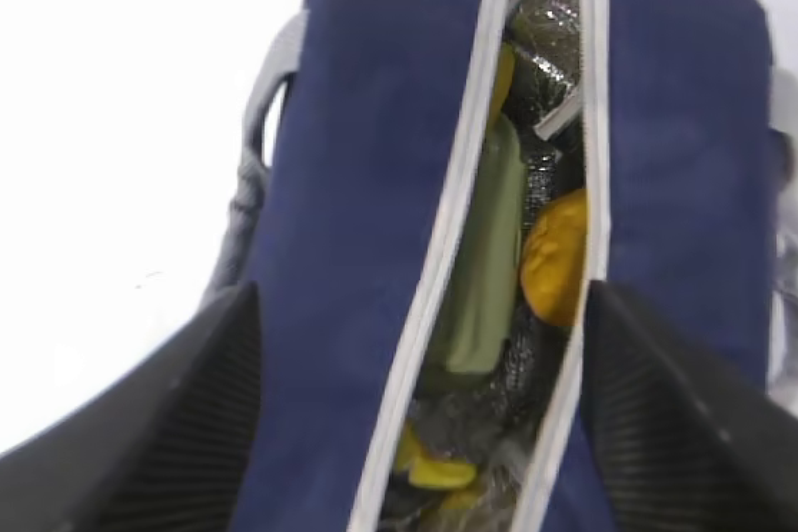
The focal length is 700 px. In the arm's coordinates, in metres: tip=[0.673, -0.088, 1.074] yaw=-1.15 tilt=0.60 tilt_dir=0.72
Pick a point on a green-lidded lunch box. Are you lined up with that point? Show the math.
Green-lidded lunch box: pixel (485, 256)
Spot straight below the gripper: (500, 301)
Offset right in the picture ≈ -0.007 m
Offset up in the picture ≈ 0.021 m
Picture right, in the arm's axes = (cos(yaw), sin(yaw)) = (cos(-1.15), sin(-1.15)) = (0.408, -0.913)
Picture up, in the arm's axes = (-sin(yaw), cos(yaw)) = (0.913, 0.408)
Move = offset right · picture right + offset up · picture up = -0.007 · (0.408, -0.913) + 0.021 · (0.913, 0.408) = (0.016, 0.015) m
Goal = tip + move = (0.673, -0.088) + (0.016, 0.015) = (0.689, -0.073) m
Length of the move = √(0.016² + 0.015²) = 0.022 m
Lined up (within 0.02 m)? 0.022 ≥ 0.02, so no
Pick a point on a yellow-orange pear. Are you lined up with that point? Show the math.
Yellow-orange pear: pixel (557, 259)
Spot straight below the gripper: (500, 301)
Offset right in the picture ≈ 0.026 m
Offset up in the picture ≈ 0.019 m
Picture right, in the arm's axes = (cos(yaw), sin(yaw)) = (cos(-1.15), sin(-1.15)) = (0.408, -0.913)
Picture up, in the arm's axes = (-sin(yaw), cos(yaw)) = (0.913, 0.408)
Move = offset right · picture right + offset up · picture up = 0.026 · (0.408, -0.913) + 0.019 · (0.913, 0.408) = (0.028, -0.016) m
Goal = tip + move = (0.673, -0.088) + (0.028, -0.016) = (0.701, -0.104) m
Length of the move = √(0.028² + (-0.016)²) = 0.032 m
Lined up (within 0.02 m)? 0.032 ≥ 0.02, so no
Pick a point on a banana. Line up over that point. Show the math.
Banana: pixel (442, 471)
Spot straight below the gripper: (500, 301)
Offset right in the picture ≈ -0.023 m
Offset up in the picture ≈ -0.066 m
Picture right, in the arm's axes = (cos(yaw), sin(yaw)) = (cos(-1.15), sin(-1.15)) = (0.408, -0.913)
Picture up, in the arm's axes = (-sin(yaw), cos(yaw)) = (0.913, 0.408)
Move = offset right · picture right + offset up · picture up = -0.023 · (0.408, -0.913) + (-0.066) · (0.913, 0.408) = (-0.070, -0.006) m
Goal = tip + move = (0.673, -0.088) + (-0.070, -0.006) = (0.603, -0.094) m
Length of the move = √((-0.070)² + (-0.006)²) = 0.070 m
Lined up before moving (within 0.02 m)? 0.070 ≥ 0.02, so no
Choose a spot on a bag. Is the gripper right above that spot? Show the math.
Bag: pixel (371, 155)
Spot straight below the gripper: (500, 301)
Offset right in the picture ≈ -0.027 m
Offset up in the picture ≈ 0.045 m
Picture right, in the arm's axes = (cos(yaw), sin(yaw)) = (cos(-1.15), sin(-1.15)) = (0.408, -0.913)
Picture up, in the arm's axes = (-sin(yaw), cos(yaw)) = (0.913, 0.408)
Move = offset right · picture right + offset up · picture up = -0.027 · (0.408, -0.913) + 0.045 · (0.913, 0.408) = (0.030, 0.043) m
Goal = tip + move = (0.673, -0.088) + (0.030, 0.043) = (0.703, -0.045) m
Length of the move = √(0.030² + 0.043²) = 0.052 m
Lined up (within 0.02 m)? 0.052 ≥ 0.02, so no
